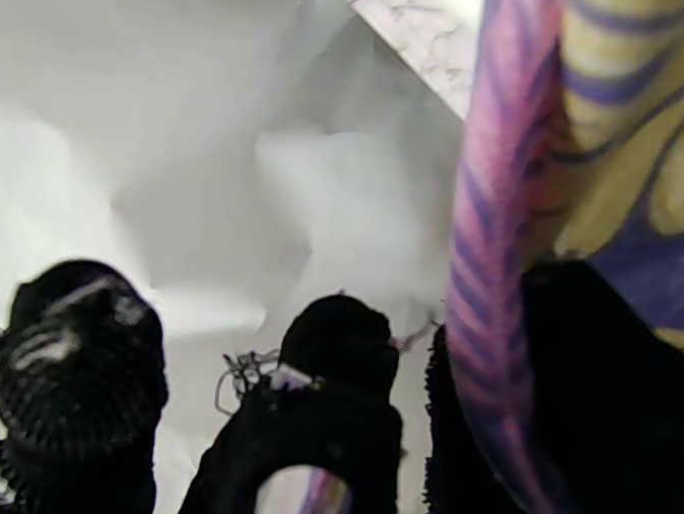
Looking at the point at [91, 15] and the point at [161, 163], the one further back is the point at [161, 163].
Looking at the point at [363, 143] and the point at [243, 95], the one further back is the point at [363, 143].
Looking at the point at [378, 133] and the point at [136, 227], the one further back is the point at [378, 133].
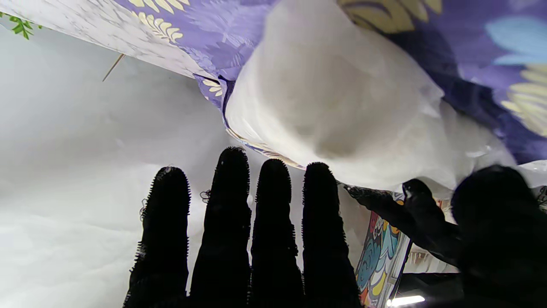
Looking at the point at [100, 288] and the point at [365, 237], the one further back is the point at [365, 237].
